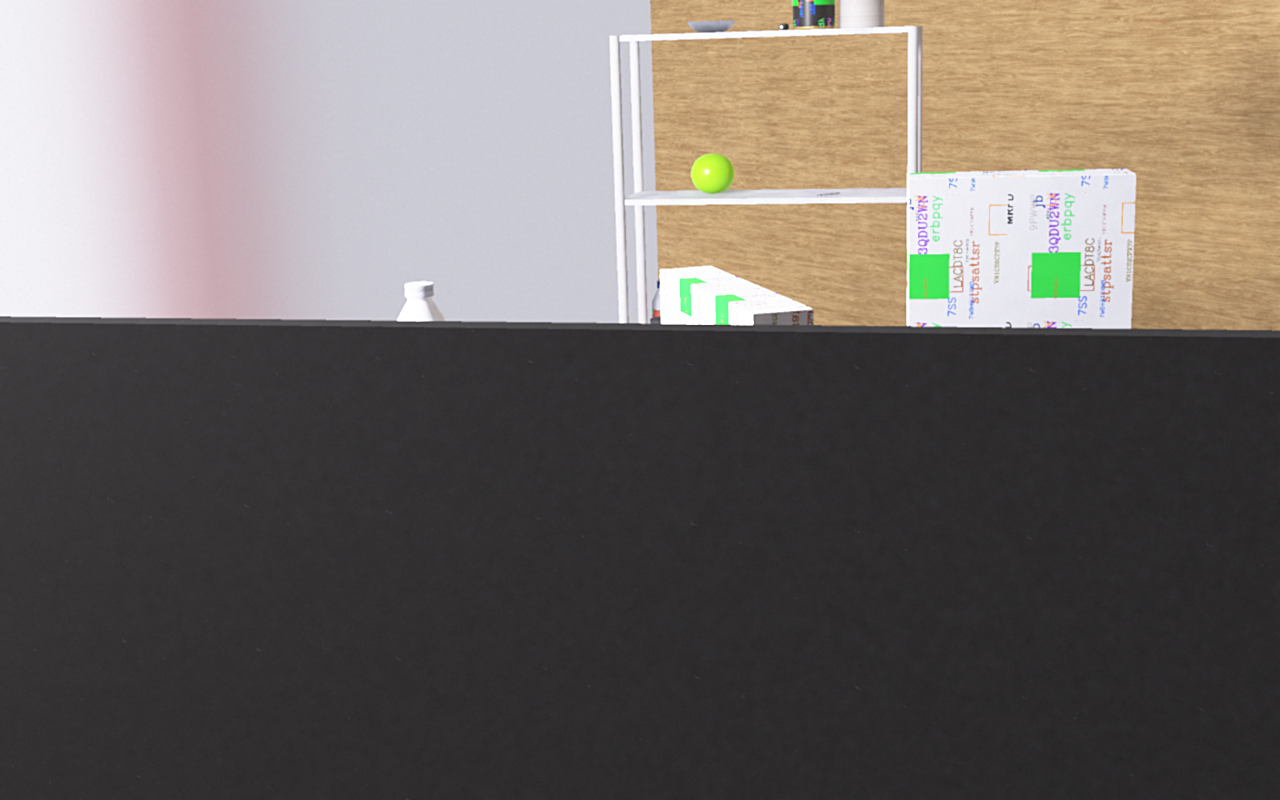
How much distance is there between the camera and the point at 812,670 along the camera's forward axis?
2.927 ft

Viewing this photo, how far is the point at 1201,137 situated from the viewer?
14.944ft

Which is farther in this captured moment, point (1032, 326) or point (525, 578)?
point (1032, 326)

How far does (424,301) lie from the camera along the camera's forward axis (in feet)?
5.74

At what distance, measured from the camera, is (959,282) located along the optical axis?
150.9cm

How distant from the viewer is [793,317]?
131.7 centimetres

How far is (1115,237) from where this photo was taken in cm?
148.2

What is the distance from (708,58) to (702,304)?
5.15m

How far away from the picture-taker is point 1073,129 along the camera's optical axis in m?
4.93

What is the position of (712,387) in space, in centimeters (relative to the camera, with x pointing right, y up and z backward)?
(3.8, 0.7, -87.1)

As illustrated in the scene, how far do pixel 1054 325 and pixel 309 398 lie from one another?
811mm

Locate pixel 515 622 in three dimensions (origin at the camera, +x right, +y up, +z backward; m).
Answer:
(-0.070, -0.126, -0.928)

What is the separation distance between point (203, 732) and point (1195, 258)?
4113 millimetres

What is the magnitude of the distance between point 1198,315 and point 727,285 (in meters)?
3.53

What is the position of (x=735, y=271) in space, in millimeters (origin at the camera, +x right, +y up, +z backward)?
(376, 506, -6484)

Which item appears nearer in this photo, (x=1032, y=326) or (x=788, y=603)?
(x=788, y=603)

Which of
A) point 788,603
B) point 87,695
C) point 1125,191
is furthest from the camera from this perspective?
point 1125,191

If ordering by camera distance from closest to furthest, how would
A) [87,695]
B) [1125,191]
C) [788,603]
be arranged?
[788,603], [87,695], [1125,191]

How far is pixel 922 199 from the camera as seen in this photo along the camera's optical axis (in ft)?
4.91

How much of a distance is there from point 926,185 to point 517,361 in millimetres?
705

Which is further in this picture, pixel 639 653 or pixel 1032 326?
pixel 1032 326

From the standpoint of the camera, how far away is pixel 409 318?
68.63 inches

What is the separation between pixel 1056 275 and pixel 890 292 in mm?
4273
